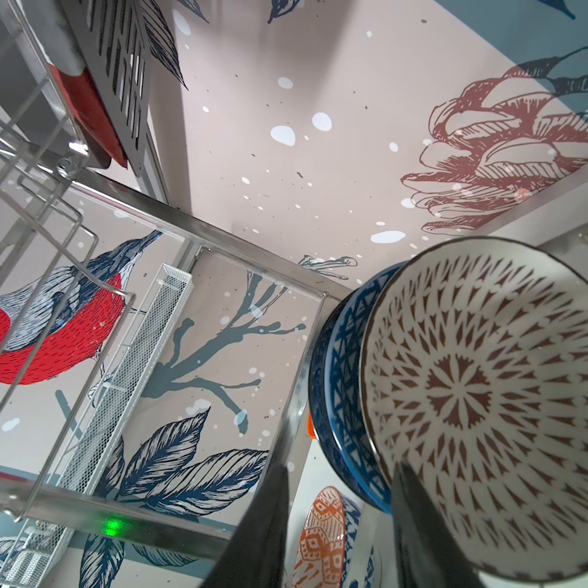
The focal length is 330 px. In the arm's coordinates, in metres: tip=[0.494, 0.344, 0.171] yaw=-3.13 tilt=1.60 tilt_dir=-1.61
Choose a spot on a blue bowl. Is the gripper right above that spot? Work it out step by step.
Blue bowl: pixel (342, 358)
Spot straight below the gripper: (524, 555)
Offset right in the picture ≈ 0.000 m
Offset up in the picture ≈ 0.057 m
Picture right, in the arm's axes = (cos(yaw), sin(yaw)) = (cos(-3.13), sin(-3.13)) = (-1.000, -0.012)
Picture up, in the arm's axes = (-sin(yaw), cos(yaw)) = (0.012, -1.000)
Move = offset right · picture right + offset up · picture up = 0.000 · (-1.000, -0.012) + 0.057 · (0.012, -1.000) = (0.001, -0.057) m
Goal = tip + move = (0.494, 0.344) + (0.001, -0.057) = (0.495, 0.287) m
Distance to move = √(0.001² + (-0.057)²) = 0.057 m
Lined up (within 0.02 m)? 0.057 ≥ 0.02, so no
